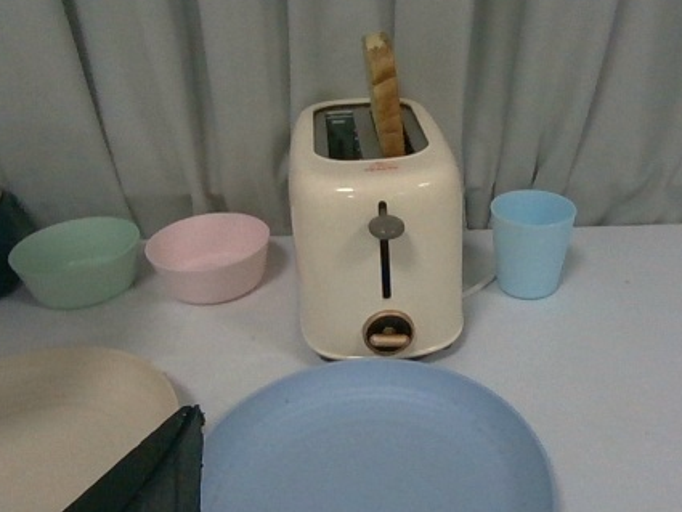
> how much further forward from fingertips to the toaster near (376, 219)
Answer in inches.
Roughly 12.4 inches.
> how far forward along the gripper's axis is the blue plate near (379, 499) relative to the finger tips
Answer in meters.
0.193 meters along the approach axis.
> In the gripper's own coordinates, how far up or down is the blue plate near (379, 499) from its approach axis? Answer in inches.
It's 9.9 inches down.
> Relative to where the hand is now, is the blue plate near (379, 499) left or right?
I'd say left.
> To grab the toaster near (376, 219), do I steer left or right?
I'd say left.
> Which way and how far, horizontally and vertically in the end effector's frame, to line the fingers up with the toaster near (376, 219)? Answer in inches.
It's 0.6 inches left and 4.7 inches down.
